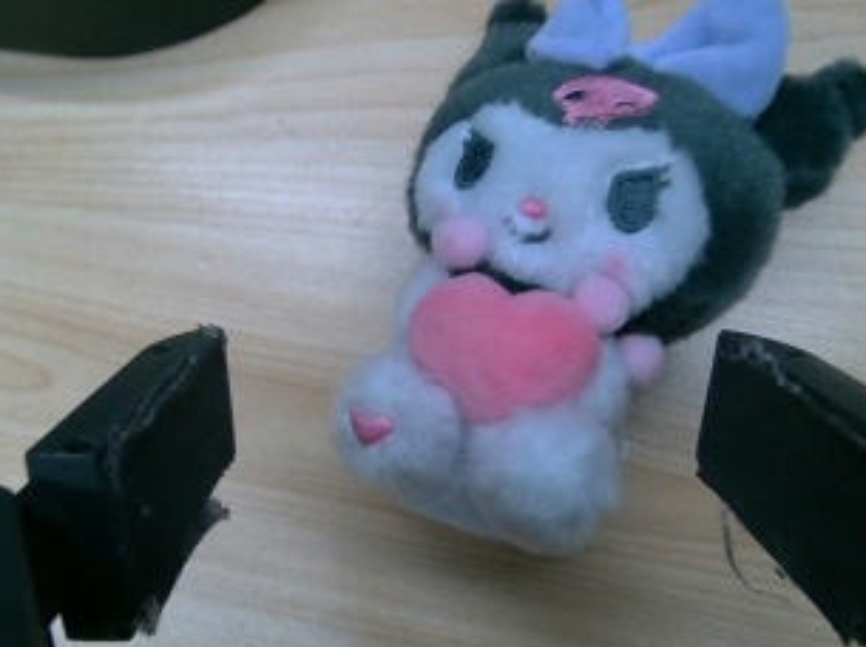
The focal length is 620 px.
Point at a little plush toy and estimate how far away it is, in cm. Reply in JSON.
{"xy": [617, 160], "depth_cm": 10.9}
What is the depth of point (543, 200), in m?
0.110
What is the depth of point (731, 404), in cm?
9.0
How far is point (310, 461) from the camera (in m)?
0.147
